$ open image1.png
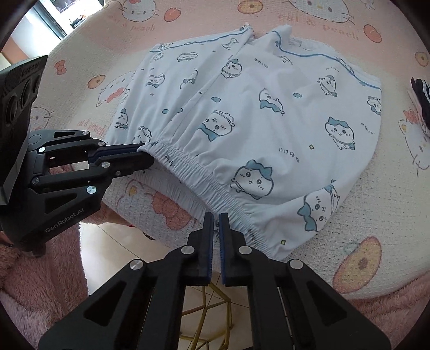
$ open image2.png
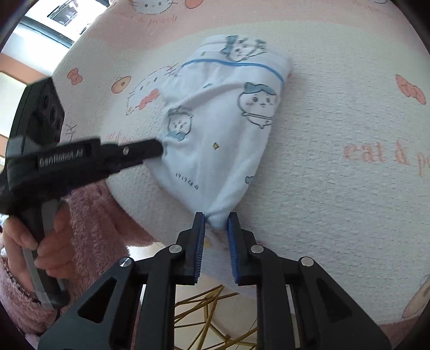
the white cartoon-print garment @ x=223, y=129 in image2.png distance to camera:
10.7 centimeters.
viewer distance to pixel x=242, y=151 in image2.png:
10.6 centimeters.
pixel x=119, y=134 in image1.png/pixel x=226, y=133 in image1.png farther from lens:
Pixel x=119, y=134 in image1.png.
